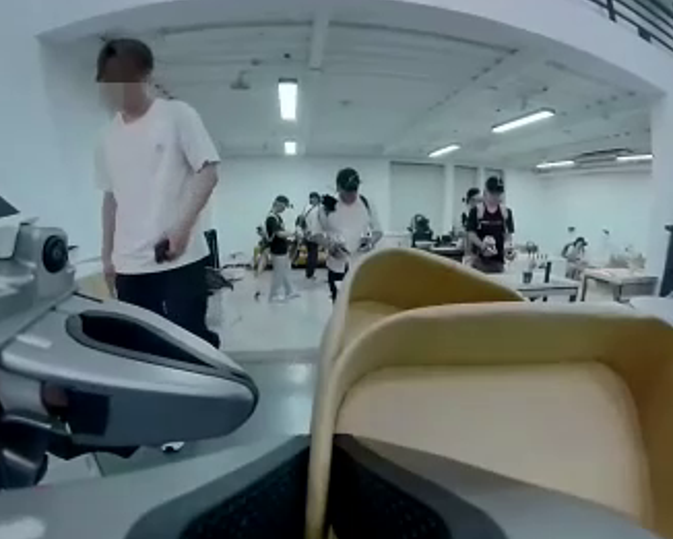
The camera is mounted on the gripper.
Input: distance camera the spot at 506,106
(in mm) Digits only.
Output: 3844
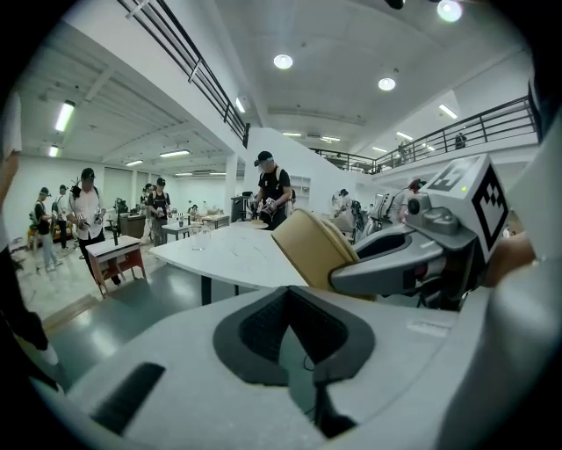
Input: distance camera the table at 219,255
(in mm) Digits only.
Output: 492
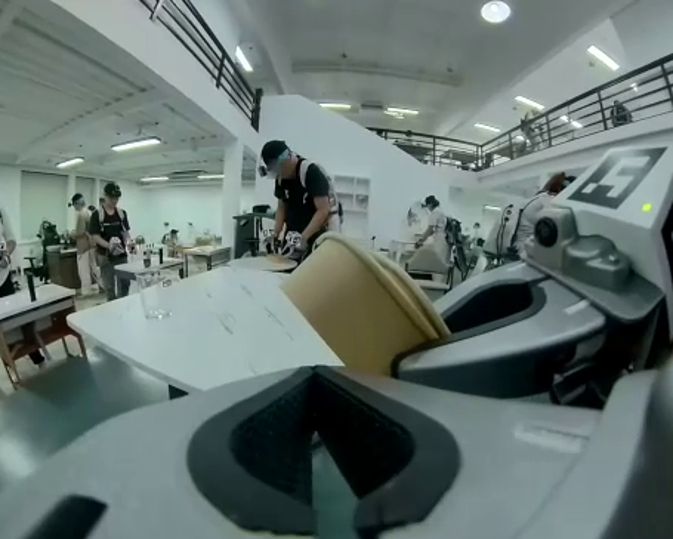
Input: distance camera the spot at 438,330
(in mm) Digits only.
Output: 118
